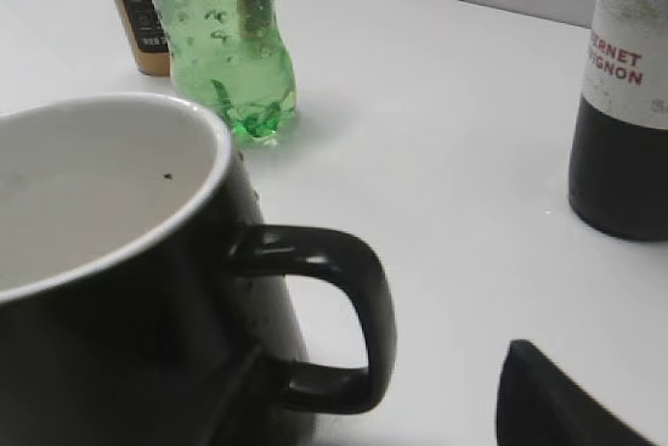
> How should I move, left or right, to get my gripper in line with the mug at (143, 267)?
left
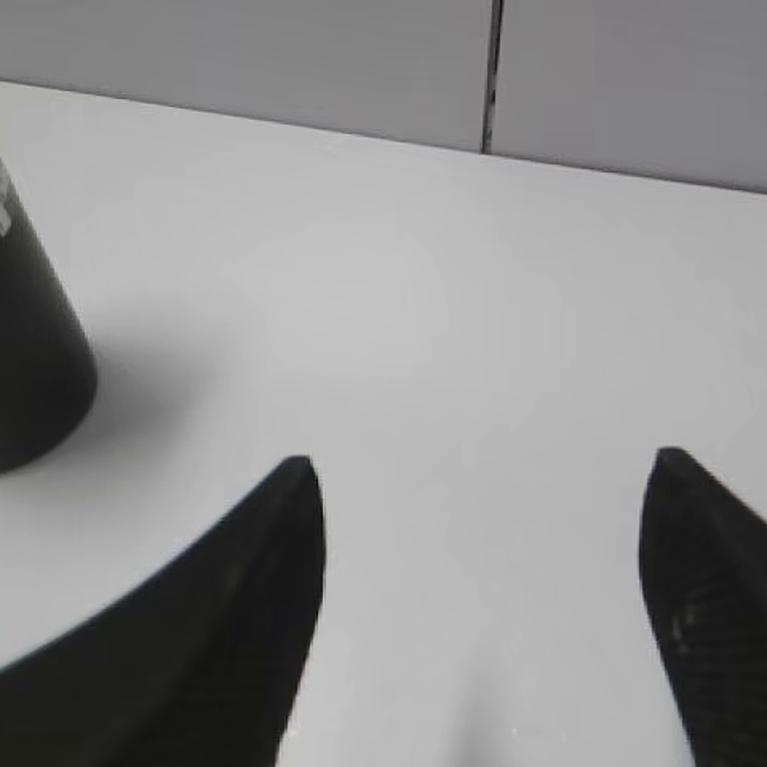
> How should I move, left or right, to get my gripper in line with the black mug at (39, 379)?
left
